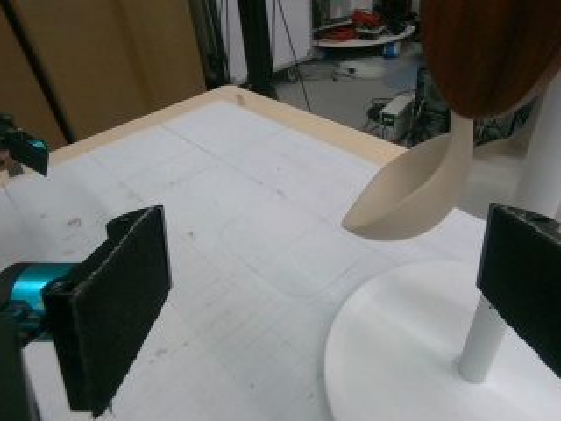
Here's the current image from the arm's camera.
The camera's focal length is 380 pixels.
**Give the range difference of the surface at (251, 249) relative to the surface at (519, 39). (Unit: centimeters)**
about 28.3 cm

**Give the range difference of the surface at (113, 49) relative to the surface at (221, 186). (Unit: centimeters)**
about 127.3 cm

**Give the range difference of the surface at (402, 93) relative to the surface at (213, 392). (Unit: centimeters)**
about 200.1 cm

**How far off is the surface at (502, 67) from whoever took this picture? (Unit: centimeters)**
about 12.3 cm

